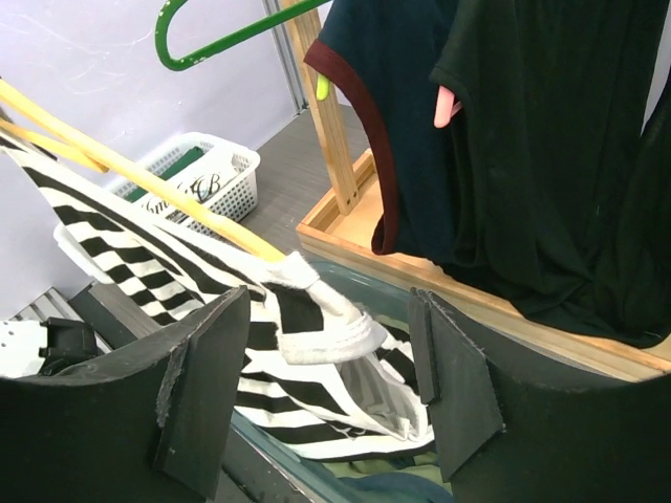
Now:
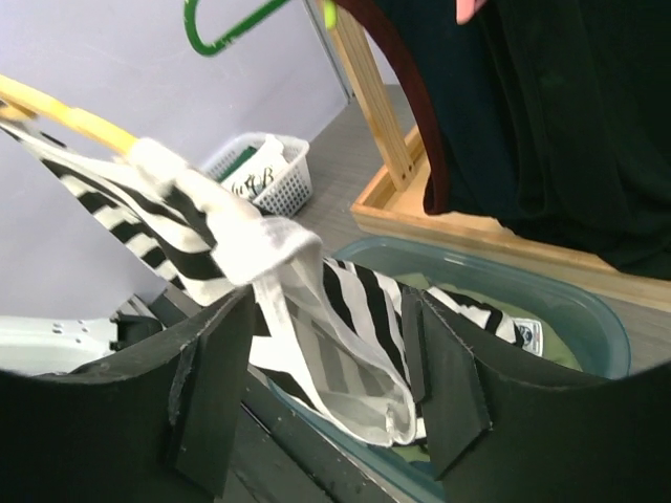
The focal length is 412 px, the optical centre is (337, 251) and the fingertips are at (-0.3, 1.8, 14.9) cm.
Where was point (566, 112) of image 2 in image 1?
[505, 198]
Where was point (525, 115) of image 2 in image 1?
[472, 191]
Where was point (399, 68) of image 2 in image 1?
[372, 134]
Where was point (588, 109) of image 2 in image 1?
[522, 199]
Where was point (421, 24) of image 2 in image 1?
[397, 102]
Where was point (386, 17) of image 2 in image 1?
[369, 92]
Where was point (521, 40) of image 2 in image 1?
[480, 142]
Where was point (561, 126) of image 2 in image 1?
[499, 206]
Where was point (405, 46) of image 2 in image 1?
[380, 117]
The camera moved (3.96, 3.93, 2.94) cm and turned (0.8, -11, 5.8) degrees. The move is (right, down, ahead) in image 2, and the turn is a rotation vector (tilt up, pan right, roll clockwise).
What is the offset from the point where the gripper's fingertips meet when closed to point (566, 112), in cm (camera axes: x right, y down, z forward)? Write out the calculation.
Match in image 1: (505, 198)
Lens distortion: small
With the camera's turn undone = (505, 198) rotated by (-0.8, 11, -5.8) degrees = (599, 176)
Parallax in y = 176 - 112 = 64 px
Pixels from centre = 176 - 251 = -75 px
Depth = (focal length · move down - pixels from centre · move ahead) / parallax = (412 · 3.93 - (-75) · 2.94) / 64 = (1619.16 - (-220.5)) / 64 = 1839.66 / 64 = 28.7 cm
Right of the camera ≈ 16.2 cm
Down from the camera ≈ -9.8 cm
From the fingertips = (right, down, depth) - fingertips = (16.2, -9.8, 28.7) - (-0.3, 1.8, 14.9) = (16.5, -11.6, 13.8) cm
If I closed now, would that point be between the fingertips? no
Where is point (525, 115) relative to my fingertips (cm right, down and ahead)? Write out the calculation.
Match in image 1: (472, 191)
Lens distortion: small
With the camera's turn undone = (472, 191) rotated by (-0.8, 11, -5.8) degrees = (559, 173)
Parallax in y = 173 - 115 = 58 px
Pixels from centre = 173 - 251 = -78 px
Depth = (focal length · move down - pixels from centre · move ahead) / parallax = (412 · 3.93 - (-78) · 2.94) / 58 = (1619.16 - (-229.32)) / 58 = 1848.48 / 58 = 31.9 cm
Right of the camera ≈ 14.8 cm
Down from the camera ≈ -10.6 cm
From the fingertips = (right, down, depth) - fingertips = (14.8, -10.6, 31.9) - (-0.3, 1.8, 14.9) = (15.1, -12.4, 17.0) cm
If I closed now, would that point be between the fingertips? no
